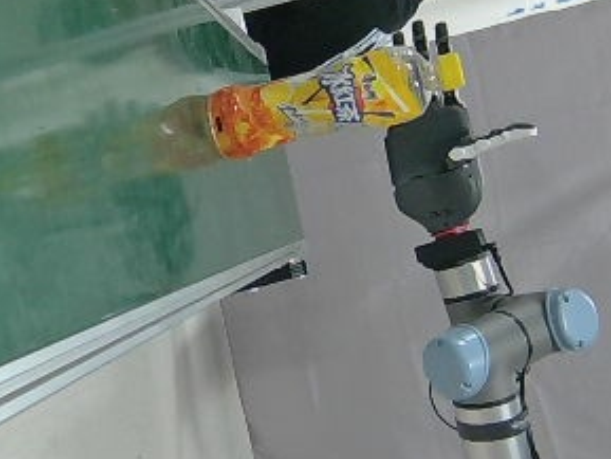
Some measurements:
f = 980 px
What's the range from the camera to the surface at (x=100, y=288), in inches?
18.3 inches
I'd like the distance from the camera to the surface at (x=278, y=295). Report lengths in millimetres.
1671 millimetres
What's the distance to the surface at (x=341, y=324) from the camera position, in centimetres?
166.1 centimetres
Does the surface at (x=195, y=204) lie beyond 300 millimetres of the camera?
yep
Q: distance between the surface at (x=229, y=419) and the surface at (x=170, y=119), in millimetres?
947 millimetres
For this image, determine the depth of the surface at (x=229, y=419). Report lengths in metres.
1.565 metres
